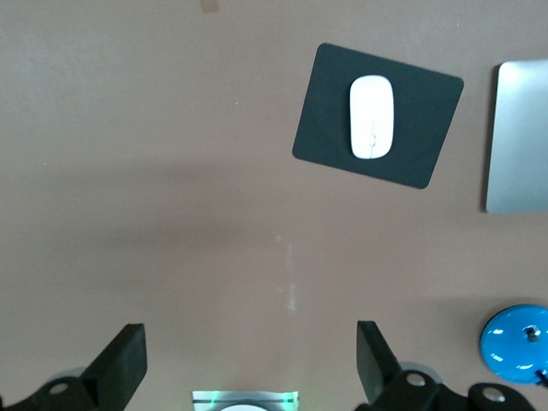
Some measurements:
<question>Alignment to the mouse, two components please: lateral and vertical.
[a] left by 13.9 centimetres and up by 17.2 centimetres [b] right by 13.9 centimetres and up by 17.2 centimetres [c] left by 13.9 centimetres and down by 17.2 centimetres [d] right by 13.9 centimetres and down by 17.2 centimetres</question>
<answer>b</answer>
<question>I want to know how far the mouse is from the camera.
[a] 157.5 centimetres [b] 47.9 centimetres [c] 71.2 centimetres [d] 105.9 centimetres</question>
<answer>b</answer>
